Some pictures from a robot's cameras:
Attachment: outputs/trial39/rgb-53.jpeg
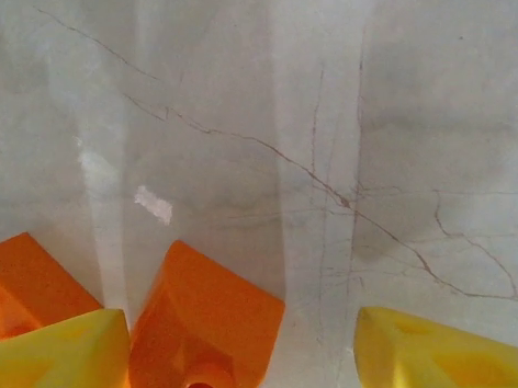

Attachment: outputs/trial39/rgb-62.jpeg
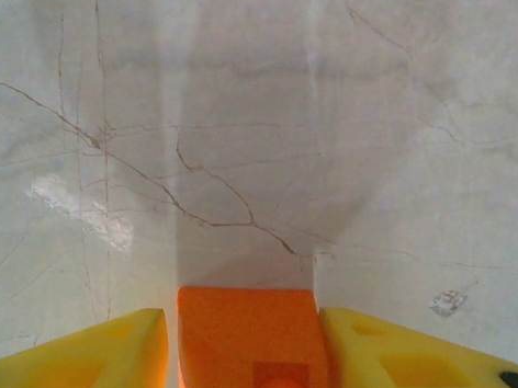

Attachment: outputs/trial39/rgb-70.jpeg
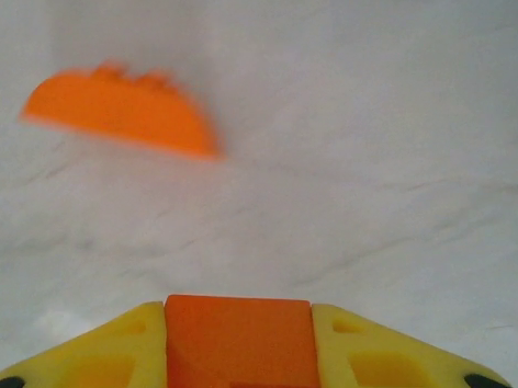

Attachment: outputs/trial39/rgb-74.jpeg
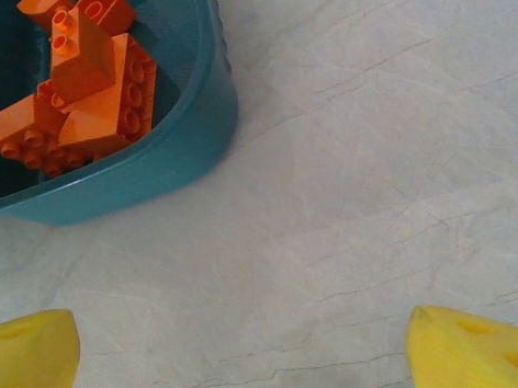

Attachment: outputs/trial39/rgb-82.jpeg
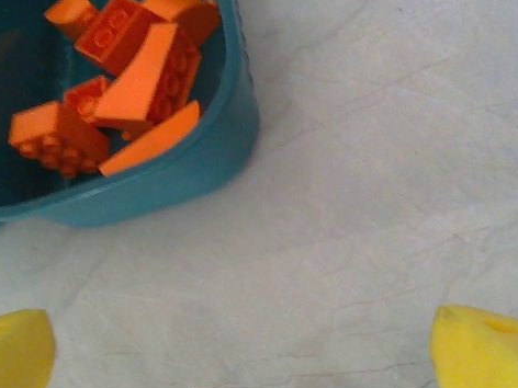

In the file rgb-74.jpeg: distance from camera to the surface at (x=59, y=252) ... 242 mm
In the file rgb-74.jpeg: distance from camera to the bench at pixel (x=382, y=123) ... 204 mm
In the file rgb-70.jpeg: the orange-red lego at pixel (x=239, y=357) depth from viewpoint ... 75 mm
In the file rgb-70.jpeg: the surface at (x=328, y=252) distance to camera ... 161 mm
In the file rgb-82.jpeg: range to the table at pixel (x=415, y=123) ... 211 mm
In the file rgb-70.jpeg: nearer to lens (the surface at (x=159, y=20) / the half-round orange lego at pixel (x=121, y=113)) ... the half-round orange lego at pixel (x=121, y=113)
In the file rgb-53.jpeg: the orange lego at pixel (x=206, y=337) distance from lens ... 87 mm
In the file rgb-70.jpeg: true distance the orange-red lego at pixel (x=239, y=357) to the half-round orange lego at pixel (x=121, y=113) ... 87 mm
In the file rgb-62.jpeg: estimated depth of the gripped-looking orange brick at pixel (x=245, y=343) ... 86 mm
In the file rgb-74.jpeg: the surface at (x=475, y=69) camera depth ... 197 mm
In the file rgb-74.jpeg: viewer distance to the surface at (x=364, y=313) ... 182 mm
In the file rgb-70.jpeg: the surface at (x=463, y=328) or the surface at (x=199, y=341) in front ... the surface at (x=199, y=341)
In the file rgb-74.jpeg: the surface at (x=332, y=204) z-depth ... 200 mm
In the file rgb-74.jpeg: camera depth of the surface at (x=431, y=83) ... 202 mm
